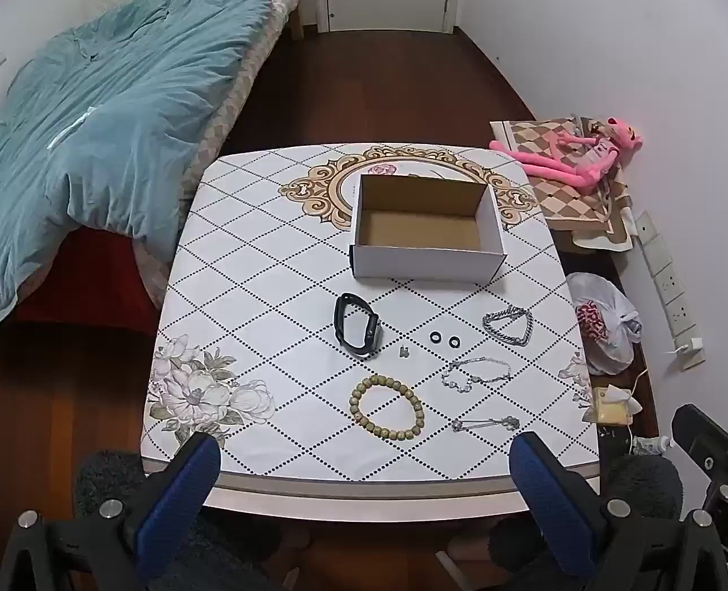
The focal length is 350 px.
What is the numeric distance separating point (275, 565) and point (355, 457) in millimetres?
546

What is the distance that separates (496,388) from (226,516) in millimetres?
360

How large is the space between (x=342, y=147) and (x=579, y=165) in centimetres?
73.9

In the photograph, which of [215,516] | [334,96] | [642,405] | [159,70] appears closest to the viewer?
[215,516]

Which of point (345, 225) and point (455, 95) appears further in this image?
point (455, 95)

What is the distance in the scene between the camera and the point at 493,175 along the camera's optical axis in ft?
1.78

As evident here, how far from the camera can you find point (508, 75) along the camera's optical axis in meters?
1.42

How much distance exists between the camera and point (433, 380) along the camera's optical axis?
1.251 feet

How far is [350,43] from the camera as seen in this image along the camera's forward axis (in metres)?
1.80

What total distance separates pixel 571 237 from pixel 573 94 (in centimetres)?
63.7

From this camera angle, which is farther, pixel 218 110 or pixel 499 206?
pixel 218 110

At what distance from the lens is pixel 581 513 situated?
0.193 ft

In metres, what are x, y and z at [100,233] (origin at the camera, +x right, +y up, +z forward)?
(-0.433, 0.116, 0.449)

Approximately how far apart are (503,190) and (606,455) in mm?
725

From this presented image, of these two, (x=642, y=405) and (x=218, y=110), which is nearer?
(x=218, y=110)

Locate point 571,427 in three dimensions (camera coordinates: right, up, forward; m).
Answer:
(0.255, -0.154, 0.349)

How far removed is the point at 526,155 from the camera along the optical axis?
88.3 cm

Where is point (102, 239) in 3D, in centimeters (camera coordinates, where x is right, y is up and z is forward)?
(-43.4, 10.6, 45.9)

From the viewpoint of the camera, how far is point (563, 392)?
37.0 cm

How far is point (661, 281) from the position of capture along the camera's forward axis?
26.86 inches

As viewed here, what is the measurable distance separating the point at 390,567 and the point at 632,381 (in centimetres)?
82.7

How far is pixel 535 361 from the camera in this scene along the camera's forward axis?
0.39m

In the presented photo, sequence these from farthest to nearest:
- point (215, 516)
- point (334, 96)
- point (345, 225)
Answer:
point (334, 96)
point (345, 225)
point (215, 516)
